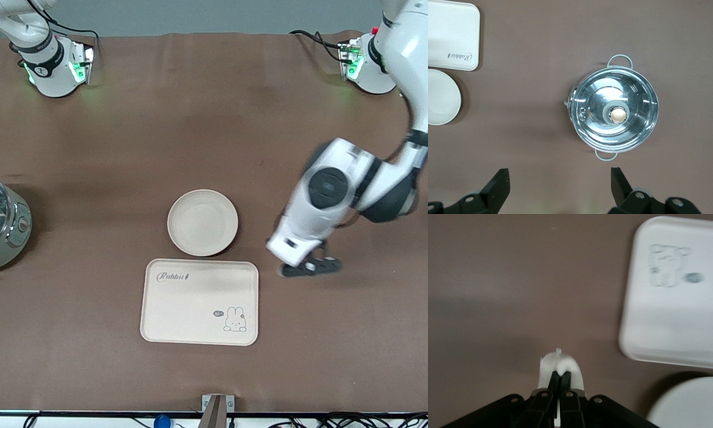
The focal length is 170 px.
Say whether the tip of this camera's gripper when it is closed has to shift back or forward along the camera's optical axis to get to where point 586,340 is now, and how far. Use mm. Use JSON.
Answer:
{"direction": "forward", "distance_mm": 118}

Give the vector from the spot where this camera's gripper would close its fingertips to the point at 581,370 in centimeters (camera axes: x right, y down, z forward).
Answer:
(2.7, 1.7, 12.4)

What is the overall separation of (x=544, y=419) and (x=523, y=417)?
11 millimetres

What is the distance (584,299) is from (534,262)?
0.319 ft

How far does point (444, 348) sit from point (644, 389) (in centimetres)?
34.3

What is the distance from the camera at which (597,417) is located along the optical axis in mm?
106

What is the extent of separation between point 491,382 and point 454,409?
0.08 m

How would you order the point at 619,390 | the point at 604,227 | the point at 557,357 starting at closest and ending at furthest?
the point at 557,357
the point at 604,227
the point at 619,390

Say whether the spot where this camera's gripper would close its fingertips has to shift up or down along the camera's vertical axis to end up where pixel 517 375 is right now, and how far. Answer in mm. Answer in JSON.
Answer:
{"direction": "down", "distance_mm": 27}

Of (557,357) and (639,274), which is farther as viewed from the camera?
(639,274)

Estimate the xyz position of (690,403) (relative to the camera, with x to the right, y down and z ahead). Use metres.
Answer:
(0.202, 0.137, 0.291)

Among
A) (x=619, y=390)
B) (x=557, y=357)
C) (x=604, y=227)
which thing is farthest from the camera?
(x=619, y=390)

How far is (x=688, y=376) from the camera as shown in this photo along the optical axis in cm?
29.0

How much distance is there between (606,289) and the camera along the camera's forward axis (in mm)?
274

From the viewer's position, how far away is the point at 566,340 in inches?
11.11

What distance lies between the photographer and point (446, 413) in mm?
295

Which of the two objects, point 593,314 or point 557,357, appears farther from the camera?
point 593,314

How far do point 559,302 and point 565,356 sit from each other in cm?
12.7

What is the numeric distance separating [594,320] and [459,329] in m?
0.22

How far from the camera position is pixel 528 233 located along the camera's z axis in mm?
264

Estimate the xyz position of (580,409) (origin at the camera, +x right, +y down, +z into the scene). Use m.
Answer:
(0.005, 0.049, 0.096)

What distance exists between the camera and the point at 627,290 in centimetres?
27.4

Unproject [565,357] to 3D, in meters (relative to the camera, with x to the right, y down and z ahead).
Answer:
(-0.006, 0.033, 0.167)

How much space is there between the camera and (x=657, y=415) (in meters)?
0.29

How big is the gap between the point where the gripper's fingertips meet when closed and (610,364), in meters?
0.14

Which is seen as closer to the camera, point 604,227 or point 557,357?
point 557,357

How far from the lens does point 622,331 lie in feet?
0.91
